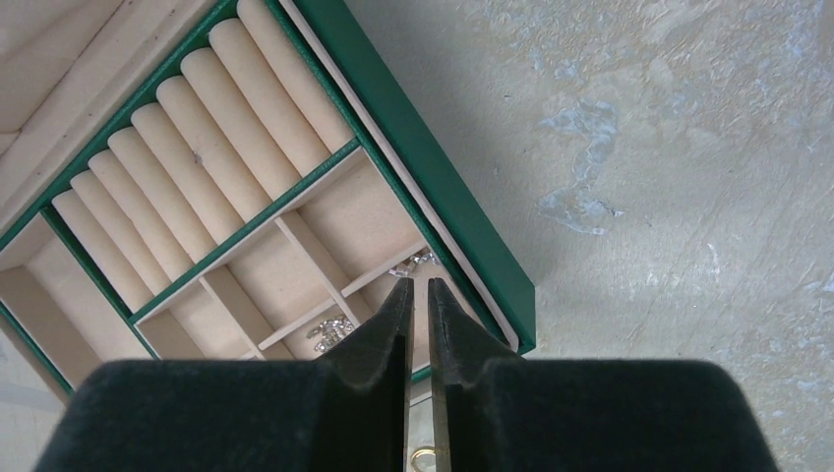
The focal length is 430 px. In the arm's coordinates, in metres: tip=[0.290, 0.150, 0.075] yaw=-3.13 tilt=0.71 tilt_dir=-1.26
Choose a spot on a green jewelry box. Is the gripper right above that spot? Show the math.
Green jewelry box: pixel (233, 290)
Spot straight below the gripper: (435, 268)
Gap right in the image ≈ -0.091 m
Gap up in the image ≈ -0.015 m
Image right, in the arm's axes = (cos(yaw), sin(yaw)) = (cos(-3.13), sin(-3.13)) = (-1.000, -0.012)
Image up, in the arm's axes = (-sin(yaw), cos(yaw)) = (0.012, -1.000)
Move = gap right × image right + gap up × image up = -0.091 × (-1.000, -0.012) + (-0.015) × (0.012, -1.000) = (0.091, 0.016) m
Target = tip + move = (0.290, 0.150) + (0.091, 0.016) = (0.381, 0.166) m
Length of the move = √(0.091² + 0.016²) = 0.092 m
Lined up (within 0.02 m)? 0.092 ≥ 0.02, so no
